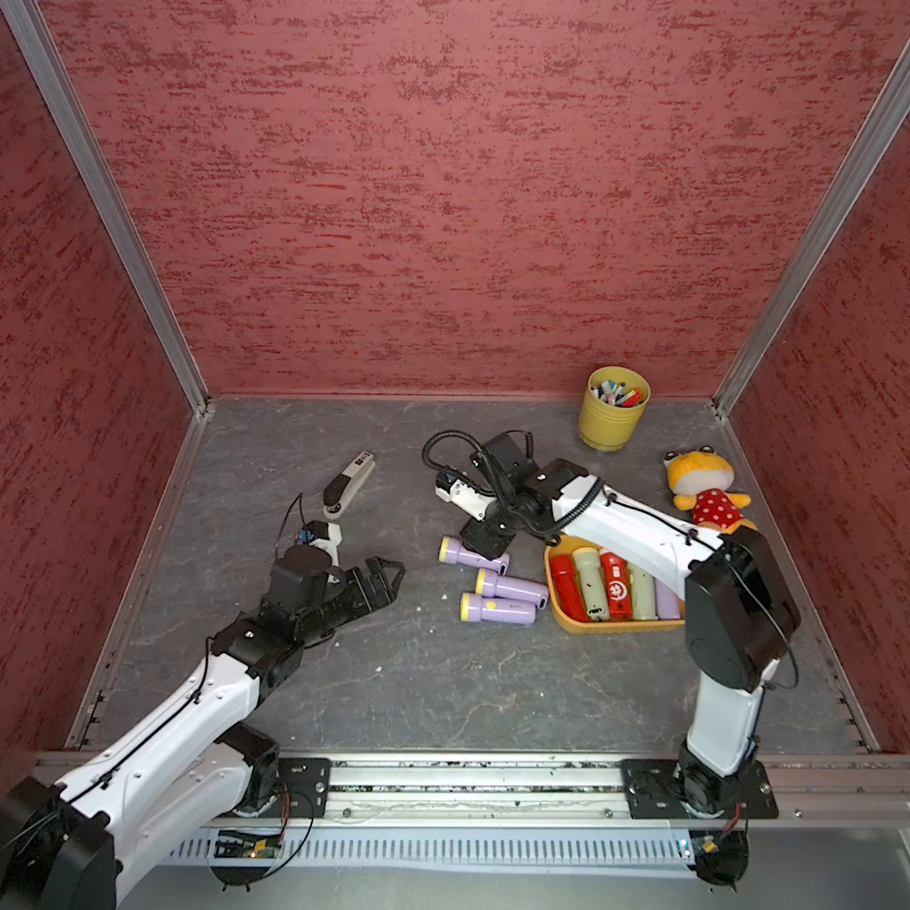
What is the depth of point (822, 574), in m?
0.960
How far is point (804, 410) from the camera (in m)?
1.013
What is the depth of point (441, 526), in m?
1.032
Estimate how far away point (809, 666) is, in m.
0.871
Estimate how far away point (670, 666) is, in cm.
87.3
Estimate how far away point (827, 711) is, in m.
0.830
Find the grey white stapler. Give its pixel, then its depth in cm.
(359, 470), 106.7 cm
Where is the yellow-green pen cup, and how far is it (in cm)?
(613, 403), 105.0 cm
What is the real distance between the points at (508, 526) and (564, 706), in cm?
30.5
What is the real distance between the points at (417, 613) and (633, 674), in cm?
35.5
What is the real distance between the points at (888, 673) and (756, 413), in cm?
53.5
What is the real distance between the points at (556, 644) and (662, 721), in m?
0.182
